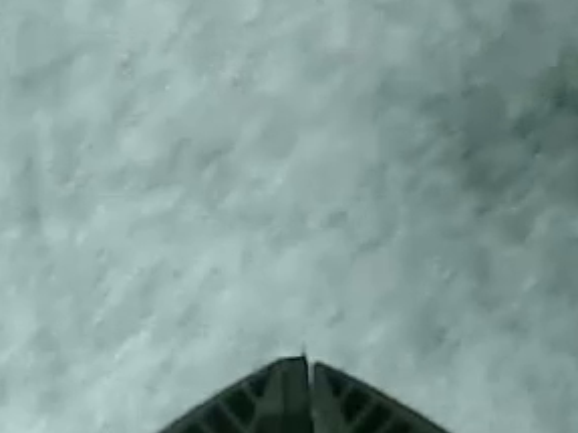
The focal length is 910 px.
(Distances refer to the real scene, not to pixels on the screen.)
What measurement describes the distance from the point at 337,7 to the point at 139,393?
97 mm

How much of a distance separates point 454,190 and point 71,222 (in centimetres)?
8.7

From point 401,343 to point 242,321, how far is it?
36 mm

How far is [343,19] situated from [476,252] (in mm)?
59

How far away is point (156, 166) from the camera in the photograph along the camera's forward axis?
20.7cm

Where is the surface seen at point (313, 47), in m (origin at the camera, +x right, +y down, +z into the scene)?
(0.005, -0.037, 0.201)

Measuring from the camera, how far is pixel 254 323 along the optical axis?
20.3 cm

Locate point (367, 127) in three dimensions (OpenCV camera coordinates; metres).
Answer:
(0.017, -0.020, 0.199)

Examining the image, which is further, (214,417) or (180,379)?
(180,379)

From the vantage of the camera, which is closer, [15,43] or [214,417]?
[214,417]

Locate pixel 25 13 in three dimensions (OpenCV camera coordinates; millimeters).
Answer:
(-59, -46, 211)

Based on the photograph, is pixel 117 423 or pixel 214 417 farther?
pixel 117 423

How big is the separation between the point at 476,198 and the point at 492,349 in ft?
0.109

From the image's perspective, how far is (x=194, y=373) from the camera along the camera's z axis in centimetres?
20.6

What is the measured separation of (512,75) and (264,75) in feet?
0.178

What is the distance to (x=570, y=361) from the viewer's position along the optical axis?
192mm

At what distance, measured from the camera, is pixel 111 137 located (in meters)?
0.209

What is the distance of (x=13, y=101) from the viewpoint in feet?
0.697

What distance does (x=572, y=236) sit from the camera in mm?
192

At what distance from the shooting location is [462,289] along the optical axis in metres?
0.196

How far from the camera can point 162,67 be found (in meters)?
0.206
